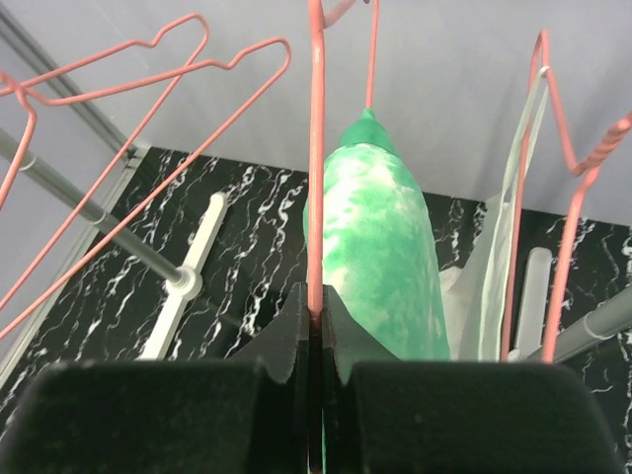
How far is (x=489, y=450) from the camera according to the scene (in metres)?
0.03

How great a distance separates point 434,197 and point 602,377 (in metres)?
0.36

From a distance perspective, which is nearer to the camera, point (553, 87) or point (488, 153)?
point (553, 87)

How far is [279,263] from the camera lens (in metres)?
0.69

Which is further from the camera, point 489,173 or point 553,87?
point 489,173

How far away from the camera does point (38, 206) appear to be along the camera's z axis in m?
0.75

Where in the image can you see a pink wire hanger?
(316, 197)

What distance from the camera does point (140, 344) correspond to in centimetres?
66.2

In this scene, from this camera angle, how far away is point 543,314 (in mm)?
551

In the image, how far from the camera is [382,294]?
0.19 metres

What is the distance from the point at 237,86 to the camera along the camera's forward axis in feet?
1.98

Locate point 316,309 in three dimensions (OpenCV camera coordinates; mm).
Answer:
(-1, 20, 112)

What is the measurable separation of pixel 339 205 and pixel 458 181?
19.38 inches

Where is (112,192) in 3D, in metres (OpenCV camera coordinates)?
(-0.455, -0.108, 0.841)

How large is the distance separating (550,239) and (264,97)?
0.51 m

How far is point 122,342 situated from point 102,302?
0.323 ft

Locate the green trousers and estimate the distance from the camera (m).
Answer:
[379,256], 0.193 m

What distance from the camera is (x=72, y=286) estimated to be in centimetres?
74.4

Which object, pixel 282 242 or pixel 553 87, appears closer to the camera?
pixel 553 87
